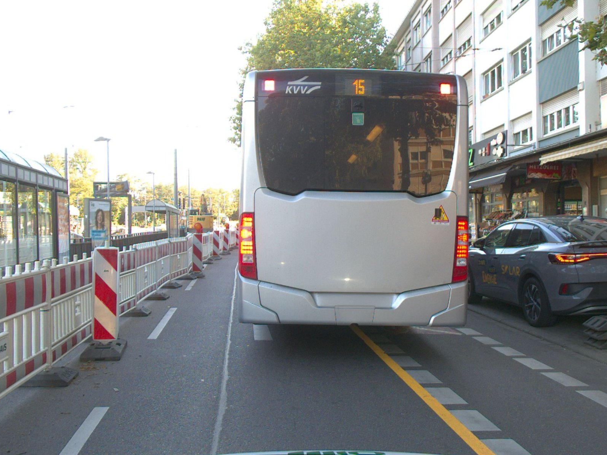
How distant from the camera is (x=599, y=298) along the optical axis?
8.48 meters

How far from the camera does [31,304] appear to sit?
5.32m

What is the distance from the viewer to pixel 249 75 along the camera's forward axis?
6585mm

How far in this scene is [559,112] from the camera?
22050mm

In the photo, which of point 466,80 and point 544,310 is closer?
point 466,80

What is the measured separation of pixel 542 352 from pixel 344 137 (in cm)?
358

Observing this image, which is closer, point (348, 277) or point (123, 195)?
point (348, 277)

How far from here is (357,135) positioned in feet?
21.2

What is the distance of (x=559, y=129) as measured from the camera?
2185 cm

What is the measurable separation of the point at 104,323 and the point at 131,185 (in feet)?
75.8

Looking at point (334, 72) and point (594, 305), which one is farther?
point (594, 305)

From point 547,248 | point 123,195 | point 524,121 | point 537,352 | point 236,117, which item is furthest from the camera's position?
point 236,117

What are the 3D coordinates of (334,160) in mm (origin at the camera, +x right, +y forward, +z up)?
(331, 6488, 674)

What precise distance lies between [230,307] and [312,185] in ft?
16.9

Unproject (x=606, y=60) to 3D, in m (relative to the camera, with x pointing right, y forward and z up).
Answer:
(3.65, 7.37, 1.92)

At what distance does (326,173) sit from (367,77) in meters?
1.12

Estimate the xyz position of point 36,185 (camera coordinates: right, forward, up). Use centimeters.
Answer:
(-611, 1403, 90)

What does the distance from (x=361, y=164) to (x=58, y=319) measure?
3425mm

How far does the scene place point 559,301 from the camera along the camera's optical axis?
344 inches

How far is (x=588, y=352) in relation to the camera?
755 cm

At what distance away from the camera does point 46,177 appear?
14.7 metres

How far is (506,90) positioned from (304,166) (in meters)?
22.9

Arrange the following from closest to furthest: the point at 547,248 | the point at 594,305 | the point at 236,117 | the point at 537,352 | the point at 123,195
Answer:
1. the point at 537,352
2. the point at 594,305
3. the point at 547,248
4. the point at 123,195
5. the point at 236,117
